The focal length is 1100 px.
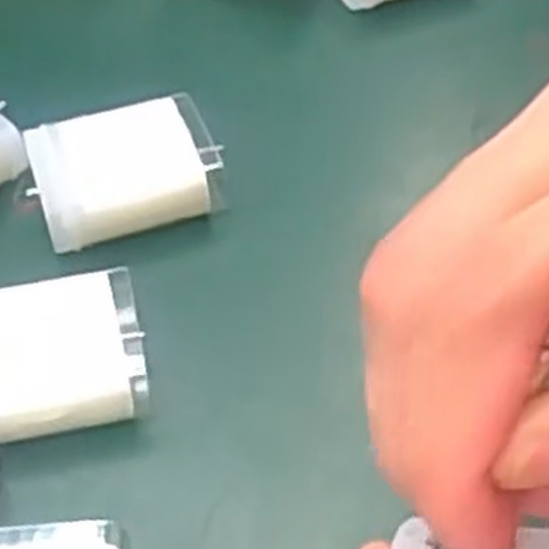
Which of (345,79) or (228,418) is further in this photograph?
(345,79)

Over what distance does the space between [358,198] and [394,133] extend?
30 millimetres

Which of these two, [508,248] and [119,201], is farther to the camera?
[119,201]

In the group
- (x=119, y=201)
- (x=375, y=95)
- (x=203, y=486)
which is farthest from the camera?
(x=375, y=95)

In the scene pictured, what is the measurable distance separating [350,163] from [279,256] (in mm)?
44

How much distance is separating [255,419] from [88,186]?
85 millimetres

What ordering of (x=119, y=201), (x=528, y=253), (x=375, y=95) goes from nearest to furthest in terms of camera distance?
1. (x=528, y=253)
2. (x=119, y=201)
3. (x=375, y=95)

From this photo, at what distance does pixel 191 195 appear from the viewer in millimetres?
314

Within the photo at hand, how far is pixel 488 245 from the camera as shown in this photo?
147 millimetres

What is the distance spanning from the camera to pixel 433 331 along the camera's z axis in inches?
5.75

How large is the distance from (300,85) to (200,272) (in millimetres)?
85

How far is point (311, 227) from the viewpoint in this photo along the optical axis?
0.325 m

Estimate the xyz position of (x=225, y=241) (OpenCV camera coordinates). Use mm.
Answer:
(-14, -10, 320)

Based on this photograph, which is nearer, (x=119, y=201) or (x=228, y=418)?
(x=228, y=418)

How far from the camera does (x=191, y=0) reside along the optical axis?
15.70 inches

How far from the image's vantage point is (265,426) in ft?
0.900

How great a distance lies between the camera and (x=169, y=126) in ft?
1.083

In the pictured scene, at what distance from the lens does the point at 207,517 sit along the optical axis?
10.16 inches

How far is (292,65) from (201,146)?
59 mm

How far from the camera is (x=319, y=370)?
11.32 inches

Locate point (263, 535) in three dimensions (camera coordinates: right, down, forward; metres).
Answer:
(-0.003, 0.061, 0.254)

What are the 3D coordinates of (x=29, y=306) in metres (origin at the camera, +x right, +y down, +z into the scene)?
(-0.063, 0.008, 0.285)

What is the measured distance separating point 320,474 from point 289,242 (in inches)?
3.24
